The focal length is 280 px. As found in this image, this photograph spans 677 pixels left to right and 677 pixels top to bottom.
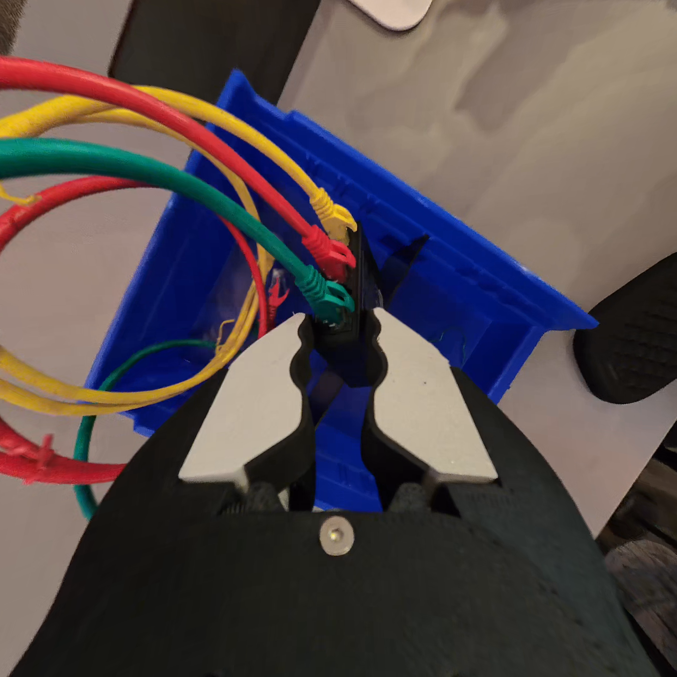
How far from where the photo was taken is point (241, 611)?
41 mm

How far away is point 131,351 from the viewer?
18.9cm

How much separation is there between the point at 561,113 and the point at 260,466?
0.394m

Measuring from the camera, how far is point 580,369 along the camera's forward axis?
1.073ft

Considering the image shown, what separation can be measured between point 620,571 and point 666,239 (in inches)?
16.29

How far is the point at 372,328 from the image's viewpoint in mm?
116

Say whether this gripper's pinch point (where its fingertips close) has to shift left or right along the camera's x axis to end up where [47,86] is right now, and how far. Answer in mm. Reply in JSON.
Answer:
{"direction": "left", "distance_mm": 67}

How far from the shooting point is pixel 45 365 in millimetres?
259

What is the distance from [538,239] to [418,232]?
0.569 ft

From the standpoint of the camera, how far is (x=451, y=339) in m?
0.299

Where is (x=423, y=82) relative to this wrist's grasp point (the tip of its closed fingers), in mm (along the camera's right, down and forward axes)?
(75, -216, 109)

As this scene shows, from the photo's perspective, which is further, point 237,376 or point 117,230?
point 117,230

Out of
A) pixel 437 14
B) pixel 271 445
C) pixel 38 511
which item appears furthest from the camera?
pixel 38 511

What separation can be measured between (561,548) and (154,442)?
0.087 meters

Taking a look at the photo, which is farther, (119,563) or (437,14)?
(437,14)

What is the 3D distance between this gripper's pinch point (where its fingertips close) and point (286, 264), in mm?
43

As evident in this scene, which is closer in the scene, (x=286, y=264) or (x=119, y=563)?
(x=119, y=563)

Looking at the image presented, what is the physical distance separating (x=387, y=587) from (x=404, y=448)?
0.028 m

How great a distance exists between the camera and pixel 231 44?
0.230m

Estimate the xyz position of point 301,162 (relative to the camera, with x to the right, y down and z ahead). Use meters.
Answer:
(-0.025, -0.120, 0.194)

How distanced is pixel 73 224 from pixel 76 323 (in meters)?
0.085

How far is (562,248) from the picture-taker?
298 millimetres

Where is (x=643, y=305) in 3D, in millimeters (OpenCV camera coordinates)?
(324, -35, 301)

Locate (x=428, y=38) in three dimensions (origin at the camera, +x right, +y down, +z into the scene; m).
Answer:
(0.078, -0.260, 0.246)

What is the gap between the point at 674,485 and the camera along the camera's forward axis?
53.11 inches

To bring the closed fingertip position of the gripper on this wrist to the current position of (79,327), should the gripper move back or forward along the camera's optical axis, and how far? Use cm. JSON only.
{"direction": "forward", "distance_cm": 11.4}

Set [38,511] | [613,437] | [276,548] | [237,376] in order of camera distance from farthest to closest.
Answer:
[613,437] → [38,511] → [237,376] → [276,548]
